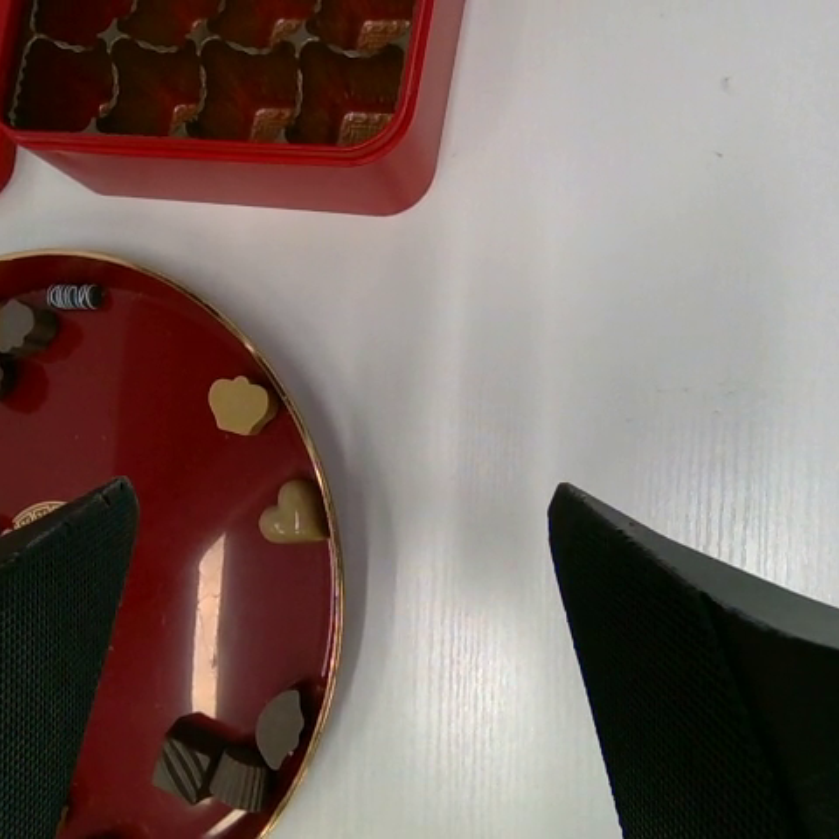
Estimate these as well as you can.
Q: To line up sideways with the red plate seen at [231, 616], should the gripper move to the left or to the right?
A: left
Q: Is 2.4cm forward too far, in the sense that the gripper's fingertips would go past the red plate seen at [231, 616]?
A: no
